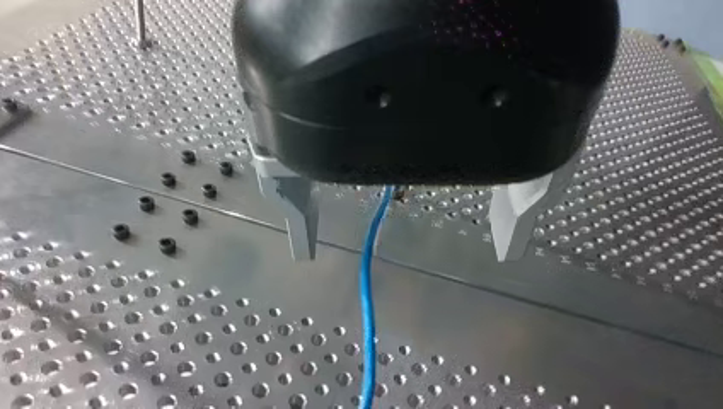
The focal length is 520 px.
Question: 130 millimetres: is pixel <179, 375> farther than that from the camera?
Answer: yep

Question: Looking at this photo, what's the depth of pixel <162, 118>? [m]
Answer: Roughly 0.434 metres.

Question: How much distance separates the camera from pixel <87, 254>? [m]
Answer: 0.313 metres, roughly.

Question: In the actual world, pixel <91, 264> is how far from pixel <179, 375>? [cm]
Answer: Close to 9.6 centimetres.

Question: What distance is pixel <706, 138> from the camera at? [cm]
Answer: About 61.5 centimetres.

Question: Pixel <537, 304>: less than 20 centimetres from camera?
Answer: nope

